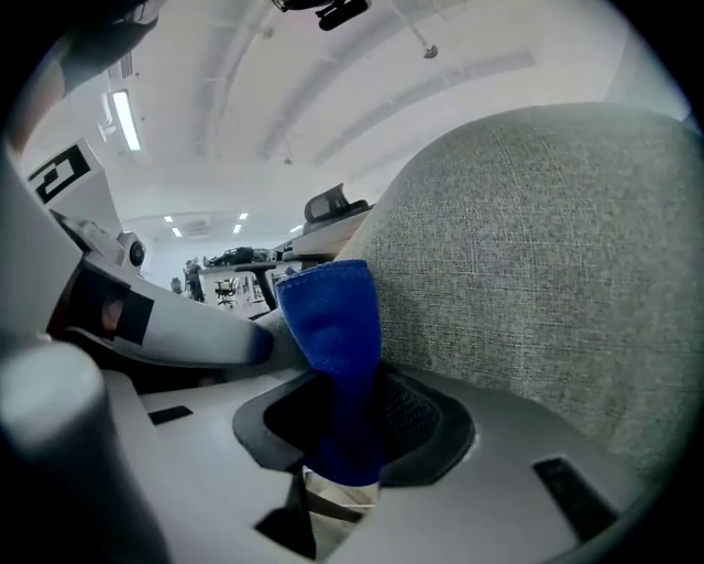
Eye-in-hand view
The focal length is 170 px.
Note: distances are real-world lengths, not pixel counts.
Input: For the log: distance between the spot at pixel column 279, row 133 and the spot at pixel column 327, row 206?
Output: 331 cm.
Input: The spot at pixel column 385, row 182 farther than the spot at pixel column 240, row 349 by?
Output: 500 cm.
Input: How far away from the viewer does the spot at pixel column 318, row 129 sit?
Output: 277 cm.
